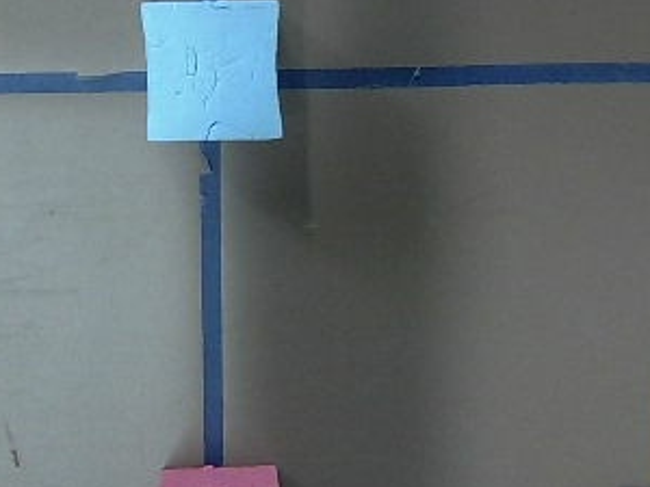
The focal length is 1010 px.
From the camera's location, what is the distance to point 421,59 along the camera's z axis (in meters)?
0.49

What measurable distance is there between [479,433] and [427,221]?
124 mm

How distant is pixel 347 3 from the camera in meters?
0.48

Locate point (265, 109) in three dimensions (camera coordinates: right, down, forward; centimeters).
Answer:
(-2.6, -5.8, 43.6)

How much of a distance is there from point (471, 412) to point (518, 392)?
2.7 centimetres

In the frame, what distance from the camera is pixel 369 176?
1.672 feet

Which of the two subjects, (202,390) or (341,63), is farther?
(202,390)

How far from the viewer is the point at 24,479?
54.1 centimetres

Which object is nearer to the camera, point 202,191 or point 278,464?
point 202,191

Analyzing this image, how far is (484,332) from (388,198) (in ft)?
0.30

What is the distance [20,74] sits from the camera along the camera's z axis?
473 mm

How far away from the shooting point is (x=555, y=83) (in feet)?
1.66

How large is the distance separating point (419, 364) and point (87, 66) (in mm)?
231

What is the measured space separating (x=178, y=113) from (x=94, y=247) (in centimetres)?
10.7

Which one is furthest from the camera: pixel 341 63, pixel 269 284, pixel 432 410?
pixel 432 410

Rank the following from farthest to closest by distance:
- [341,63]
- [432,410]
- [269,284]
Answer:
[432,410] → [269,284] → [341,63]

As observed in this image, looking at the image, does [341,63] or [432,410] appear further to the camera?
[432,410]

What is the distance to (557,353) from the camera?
554 mm

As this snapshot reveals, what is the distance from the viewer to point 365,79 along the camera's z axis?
493 millimetres

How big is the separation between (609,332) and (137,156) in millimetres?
263

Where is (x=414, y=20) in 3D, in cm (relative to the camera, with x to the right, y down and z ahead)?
(4.3, -10.8, 48.7)

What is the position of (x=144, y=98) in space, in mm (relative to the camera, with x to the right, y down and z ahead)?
(-88, -70, 484)

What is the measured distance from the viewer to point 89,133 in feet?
1.60
